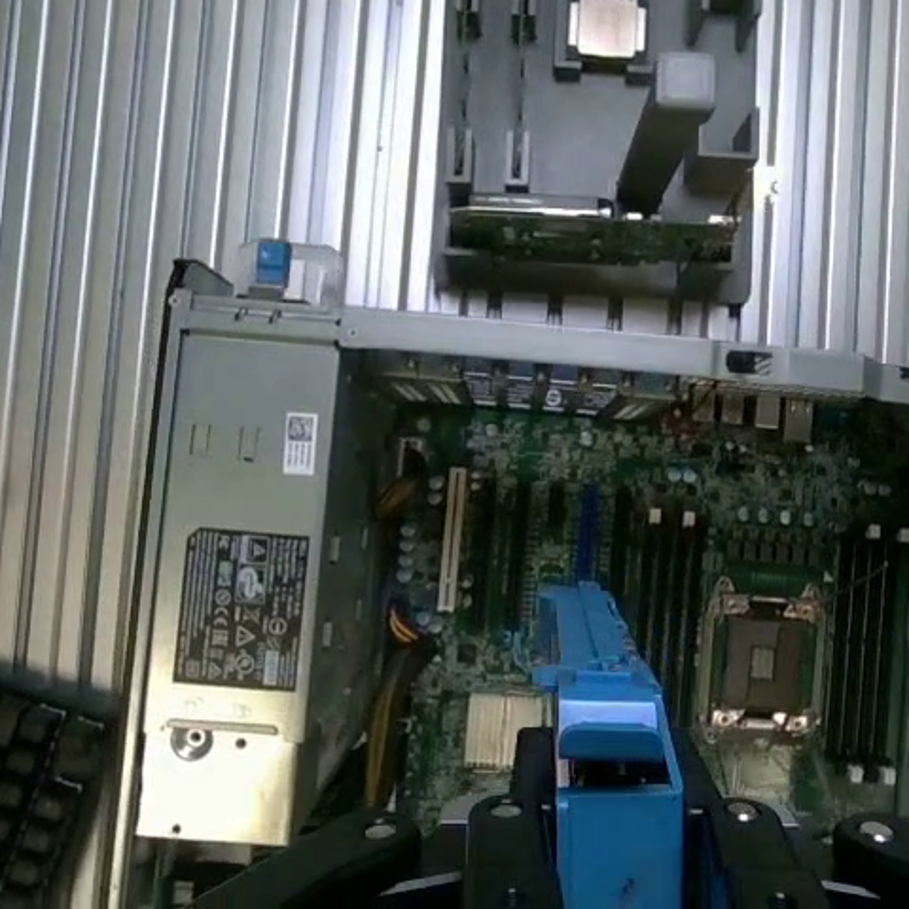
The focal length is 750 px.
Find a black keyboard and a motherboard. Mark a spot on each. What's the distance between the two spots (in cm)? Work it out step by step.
Black keyboard: pixel (23, 758), depth ≈ 42.8 cm
Motherboard: pixel (750, 540), depth ≈ 46.3 cm
Difference in the image plane ≈ 44.8 cm
Depth difference = 46.3 - 42.8 = 3.5 cm
Total distance = √(difference in the image plane² + depth difference²) = √(44.8² + 3.5²) = 44.9 cm
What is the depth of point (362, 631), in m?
0.398
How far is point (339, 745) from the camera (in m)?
0.368
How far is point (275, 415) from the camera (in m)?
0.309
